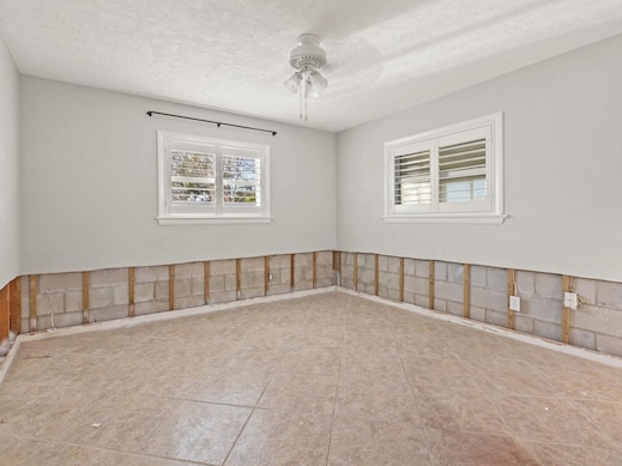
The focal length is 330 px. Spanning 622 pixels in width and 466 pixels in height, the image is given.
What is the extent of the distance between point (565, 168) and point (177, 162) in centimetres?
422

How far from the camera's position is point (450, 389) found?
2.39m

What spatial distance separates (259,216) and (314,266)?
51.8 inches

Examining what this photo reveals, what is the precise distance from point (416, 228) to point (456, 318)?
1.20 meters

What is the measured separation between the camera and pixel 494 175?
357 cm

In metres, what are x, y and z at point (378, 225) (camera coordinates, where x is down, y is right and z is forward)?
(-0.11, 1.00, 4.95)

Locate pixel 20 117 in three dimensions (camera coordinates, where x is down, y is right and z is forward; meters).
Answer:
(-1.16, -2.92, 3.21)

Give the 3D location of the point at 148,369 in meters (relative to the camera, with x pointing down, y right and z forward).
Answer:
(1.12, -1.34, 2.70)

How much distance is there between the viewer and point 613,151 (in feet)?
9.06

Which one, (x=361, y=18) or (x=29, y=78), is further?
(x=29, y=78)

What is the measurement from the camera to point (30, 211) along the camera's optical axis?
331cm

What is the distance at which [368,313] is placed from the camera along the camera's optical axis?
434 centimetres

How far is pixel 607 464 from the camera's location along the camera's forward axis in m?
1.67

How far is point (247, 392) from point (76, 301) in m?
2.50

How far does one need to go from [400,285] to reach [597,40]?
10.6 feet

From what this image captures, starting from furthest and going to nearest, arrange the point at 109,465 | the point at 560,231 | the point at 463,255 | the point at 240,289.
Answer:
the point at 240,289 > the point at 463,255 > the point at 560,231 > the point at 109,465

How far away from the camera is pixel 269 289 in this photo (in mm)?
4990

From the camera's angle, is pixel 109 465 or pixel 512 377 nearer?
pixel 109 465

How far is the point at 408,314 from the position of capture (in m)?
4.30

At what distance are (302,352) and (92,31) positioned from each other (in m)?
3.23

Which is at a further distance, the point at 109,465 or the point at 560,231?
the point at 560,231

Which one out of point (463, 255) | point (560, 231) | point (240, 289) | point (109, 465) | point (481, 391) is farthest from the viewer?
point (240, 289)

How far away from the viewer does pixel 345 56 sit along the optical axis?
2.97m
